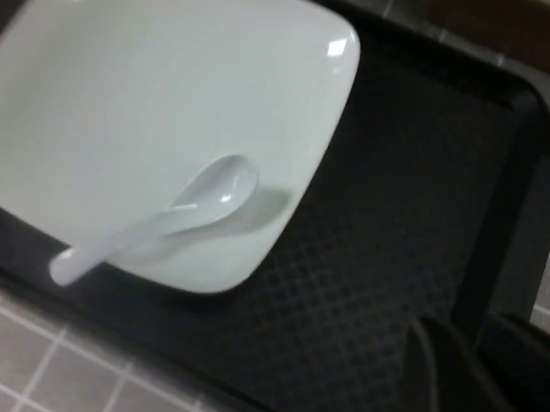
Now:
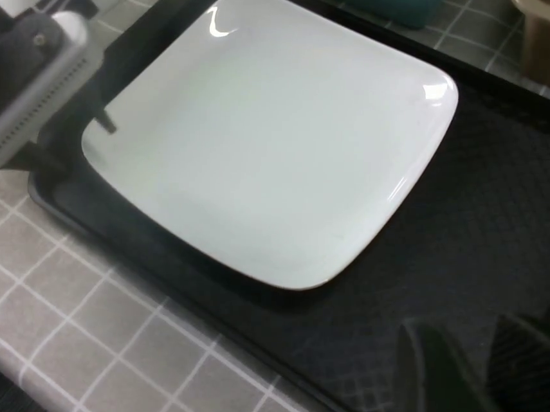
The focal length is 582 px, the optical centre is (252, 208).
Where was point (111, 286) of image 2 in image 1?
[1, 316]
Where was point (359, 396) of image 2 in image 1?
[290, 399]
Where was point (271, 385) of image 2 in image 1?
[197, 401]
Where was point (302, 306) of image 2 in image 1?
[218, 308]
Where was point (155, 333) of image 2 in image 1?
[61, 364]
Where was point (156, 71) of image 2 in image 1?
[14, 45]
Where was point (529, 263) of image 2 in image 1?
[442, 229]
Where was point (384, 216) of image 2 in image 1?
[295, 199]
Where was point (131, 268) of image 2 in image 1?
[21, 294]
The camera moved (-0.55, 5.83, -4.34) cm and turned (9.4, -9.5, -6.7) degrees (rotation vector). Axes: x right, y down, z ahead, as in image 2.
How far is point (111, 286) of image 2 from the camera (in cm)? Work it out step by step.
In image 1: (1, 316)
Lens distortion: small
With the camera's turn undone = (1, 316) rotated by (-9.4, 9.5, 6.7) degrees = (85, 385)
Shift in y = 385 - 286 = 99 px
Pixels from centre = 385 - 208 = 177 px
Depth = (focal length × move down - pixels from centre × move ahead) / shift = (582 × 5.83 - 177 × (-4.34)) / 99 = (3393.06 - (-768.18)) / 99 = 4161.24 / 99 = 42.0 cm
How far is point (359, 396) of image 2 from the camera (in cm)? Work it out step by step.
In image 1: (290, 399)
Lens distortion: small
With the camera's turn undone = (290, 399) rotated by (-9.4, 9.5, 6.7) degrees = (364, 527)
Shift in y = 527 - 396 = 131 px
Pixels from centre = 527 - 208 = 319 px
Depth = (focal length × move down - pixels from centre × move ahead) / shift = (582 × 5.83 - 319 × (-4.34)) / 131 = (3393.06 - (-1384.46)) / 131 = 4777.52 / 131 = 36.5 cm
